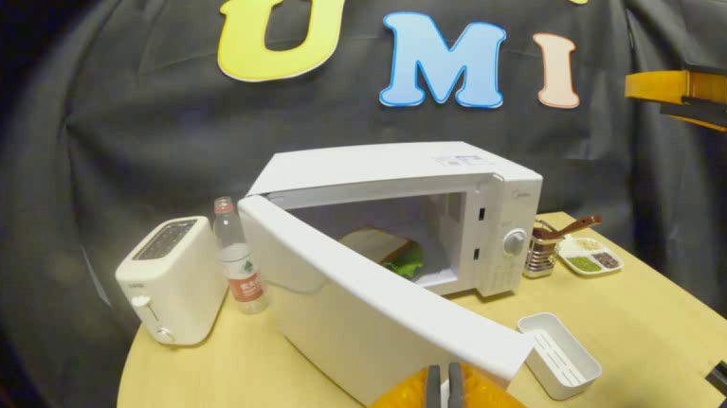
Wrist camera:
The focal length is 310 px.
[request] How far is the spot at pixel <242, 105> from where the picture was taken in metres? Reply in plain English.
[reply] Roughly 0.681 m from the viewpoint.
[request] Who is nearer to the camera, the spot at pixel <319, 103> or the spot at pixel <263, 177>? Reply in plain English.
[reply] I'd say the spot at pixel <263, 177>.
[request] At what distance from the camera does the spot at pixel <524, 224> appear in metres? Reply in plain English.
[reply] Estimated at 0.454 m.
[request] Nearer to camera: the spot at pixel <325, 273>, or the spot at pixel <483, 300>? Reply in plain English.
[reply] The nearer one is the spot at pixel <325, 273>.
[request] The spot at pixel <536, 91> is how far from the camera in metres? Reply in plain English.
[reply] Its depth is about 0.786 m.
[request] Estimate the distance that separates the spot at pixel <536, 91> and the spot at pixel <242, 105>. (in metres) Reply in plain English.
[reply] Roughly 0.847 m in a straight line.
